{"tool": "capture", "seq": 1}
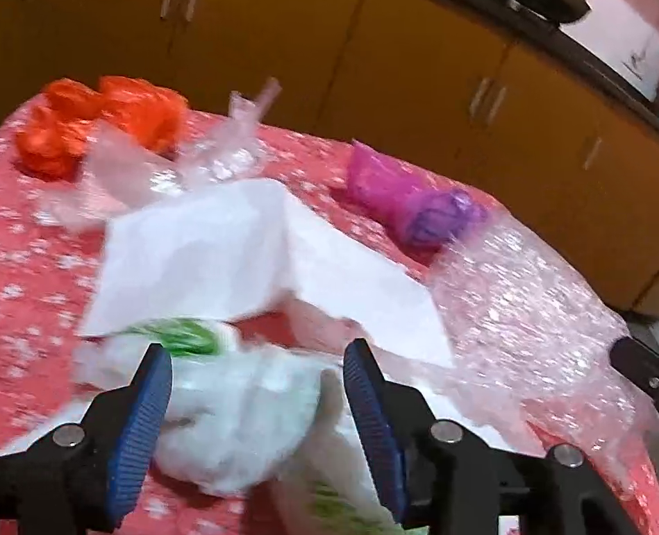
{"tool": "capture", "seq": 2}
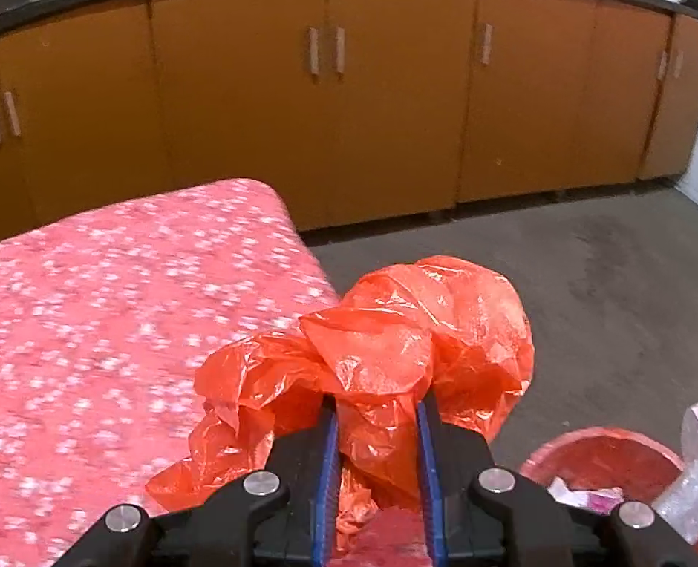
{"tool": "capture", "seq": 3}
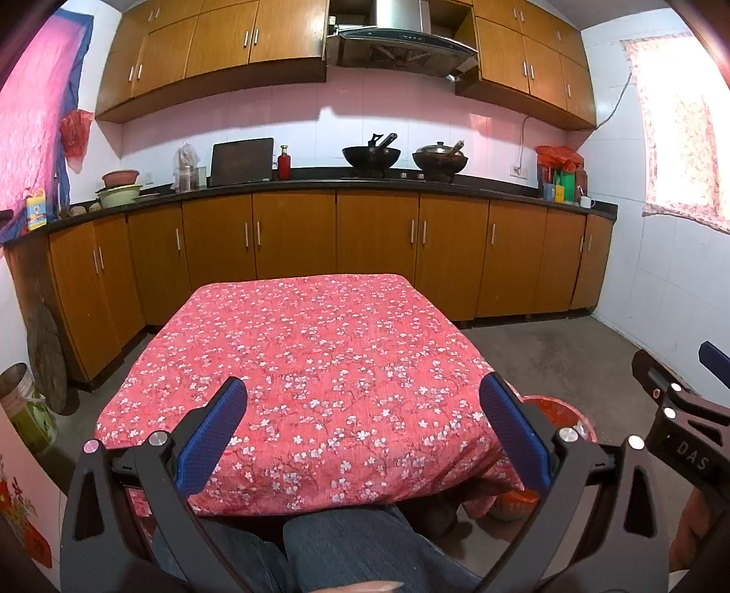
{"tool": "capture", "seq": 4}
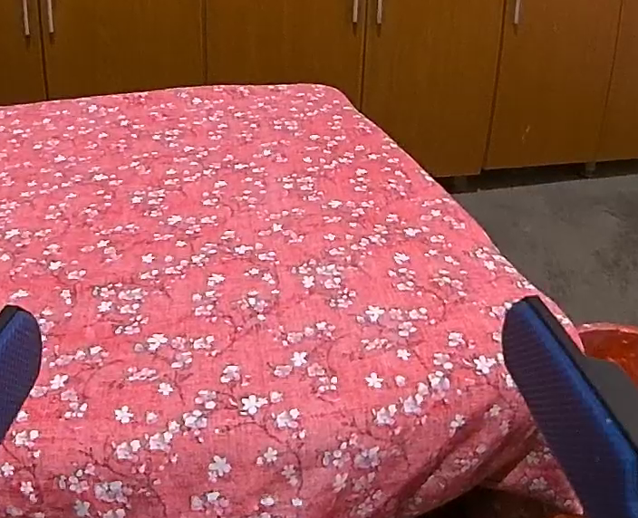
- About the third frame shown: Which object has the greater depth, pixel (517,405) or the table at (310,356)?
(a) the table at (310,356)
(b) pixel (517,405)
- a
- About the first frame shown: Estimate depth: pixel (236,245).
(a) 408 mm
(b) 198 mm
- b
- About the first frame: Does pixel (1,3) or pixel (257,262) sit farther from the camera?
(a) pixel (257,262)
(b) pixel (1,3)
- b
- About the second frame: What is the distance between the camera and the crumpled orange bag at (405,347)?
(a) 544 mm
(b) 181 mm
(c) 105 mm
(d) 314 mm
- c
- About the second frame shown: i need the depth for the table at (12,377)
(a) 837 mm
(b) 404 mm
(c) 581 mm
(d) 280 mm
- d
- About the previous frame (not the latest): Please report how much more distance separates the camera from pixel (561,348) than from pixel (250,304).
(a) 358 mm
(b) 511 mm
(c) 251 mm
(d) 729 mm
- d
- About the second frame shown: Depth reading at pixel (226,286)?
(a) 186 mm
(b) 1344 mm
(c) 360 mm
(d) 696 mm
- c
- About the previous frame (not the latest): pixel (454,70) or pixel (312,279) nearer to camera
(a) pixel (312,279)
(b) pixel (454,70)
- a
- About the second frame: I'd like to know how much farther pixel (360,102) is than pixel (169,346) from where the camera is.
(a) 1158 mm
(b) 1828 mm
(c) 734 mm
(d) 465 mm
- c
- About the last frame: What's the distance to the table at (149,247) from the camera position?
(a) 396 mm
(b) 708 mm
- a
